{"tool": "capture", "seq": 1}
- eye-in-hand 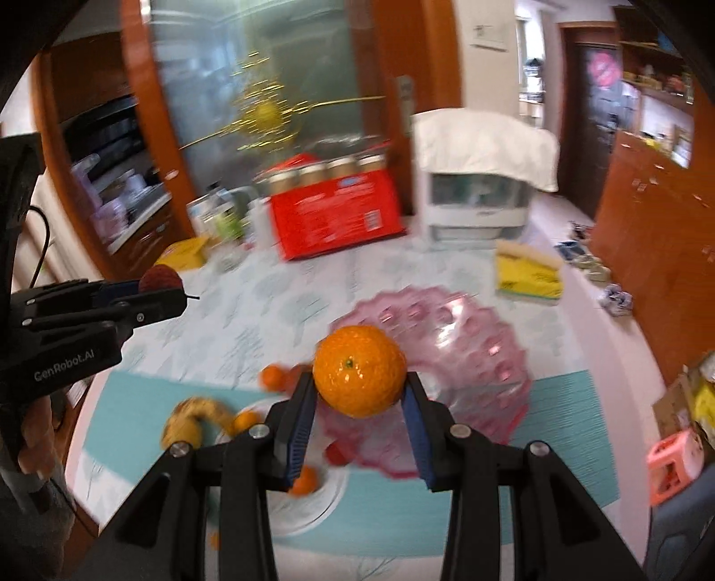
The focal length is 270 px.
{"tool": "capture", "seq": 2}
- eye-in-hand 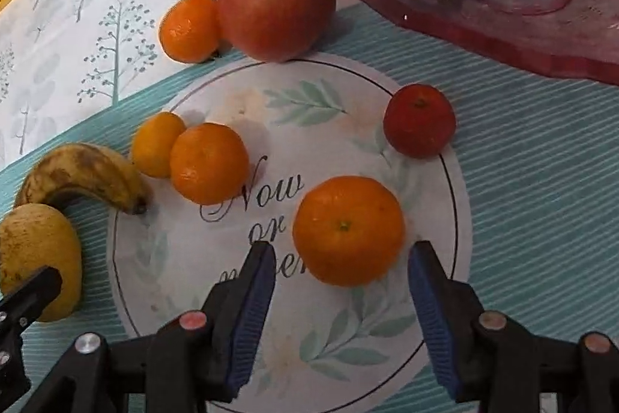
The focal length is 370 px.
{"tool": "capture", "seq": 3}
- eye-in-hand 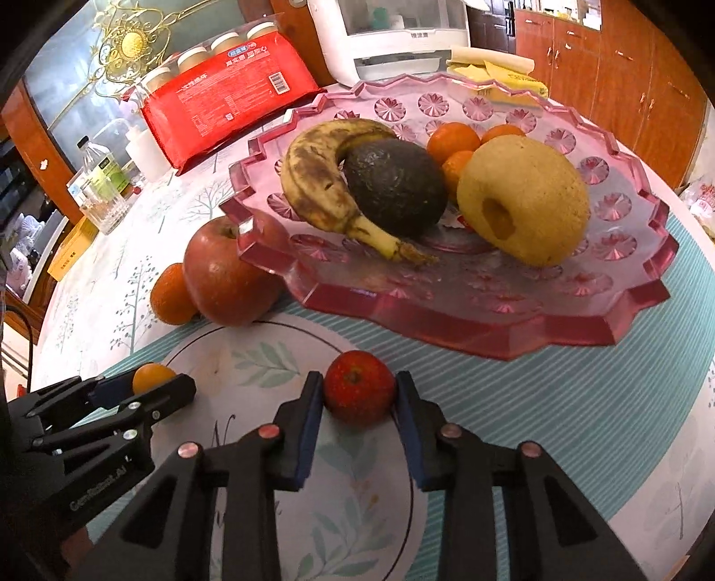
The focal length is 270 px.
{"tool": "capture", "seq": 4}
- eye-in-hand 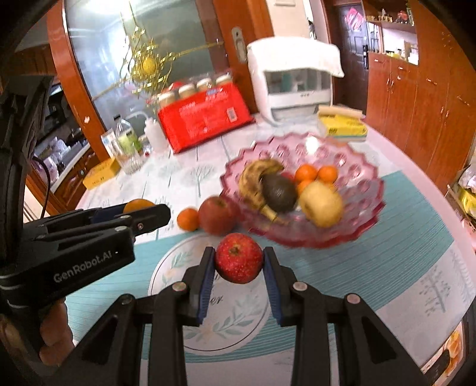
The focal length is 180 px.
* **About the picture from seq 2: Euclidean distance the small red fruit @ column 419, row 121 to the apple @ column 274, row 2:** 3.5 inches
